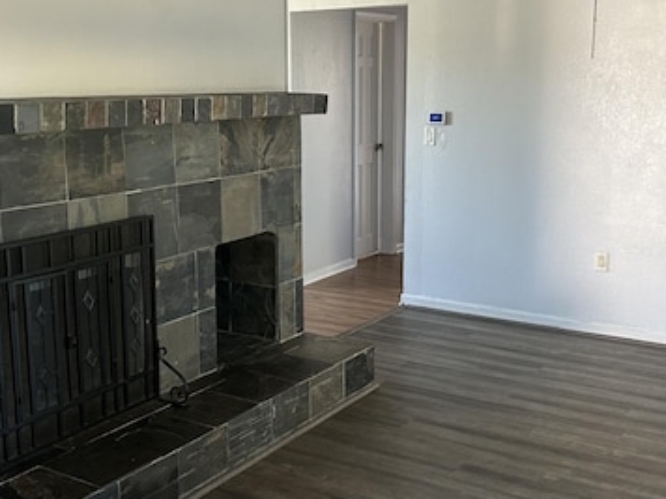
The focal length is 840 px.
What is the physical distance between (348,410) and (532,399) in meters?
0.92

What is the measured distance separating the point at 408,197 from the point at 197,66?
7.65 ft

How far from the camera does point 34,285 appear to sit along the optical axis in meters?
2.96

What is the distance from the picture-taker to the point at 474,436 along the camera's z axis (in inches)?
148

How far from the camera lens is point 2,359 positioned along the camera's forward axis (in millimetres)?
2882

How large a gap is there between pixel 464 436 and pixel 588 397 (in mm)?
830

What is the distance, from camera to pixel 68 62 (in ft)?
10.3

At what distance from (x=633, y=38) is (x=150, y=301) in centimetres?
315

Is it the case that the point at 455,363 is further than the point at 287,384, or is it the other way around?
the point at 455,363

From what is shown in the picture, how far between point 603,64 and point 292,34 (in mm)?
2305

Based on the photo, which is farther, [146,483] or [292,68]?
[292,68]

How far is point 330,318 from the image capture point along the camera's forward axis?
5.63m

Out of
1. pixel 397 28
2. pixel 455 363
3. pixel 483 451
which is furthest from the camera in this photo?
pixel 397 28

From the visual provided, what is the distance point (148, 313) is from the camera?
3.47 meters

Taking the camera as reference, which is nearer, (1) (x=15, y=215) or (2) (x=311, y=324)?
(1) (x=15, y=215)

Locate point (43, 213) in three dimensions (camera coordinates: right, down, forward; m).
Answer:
(-1.03, -0.13, 2.98)

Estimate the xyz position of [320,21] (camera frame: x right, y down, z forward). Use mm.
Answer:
(-95, -1752, 6441)

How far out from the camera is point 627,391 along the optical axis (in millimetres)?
4297

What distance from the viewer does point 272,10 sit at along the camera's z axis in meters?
4.18

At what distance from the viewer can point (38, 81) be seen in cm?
303

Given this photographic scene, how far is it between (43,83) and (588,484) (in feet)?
8.43

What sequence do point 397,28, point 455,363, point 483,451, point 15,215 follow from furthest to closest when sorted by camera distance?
point 397,28, point 455,363, point 483,451, point 15,215

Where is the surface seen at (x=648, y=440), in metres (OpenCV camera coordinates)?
(1.37, 0.83, 3.73)
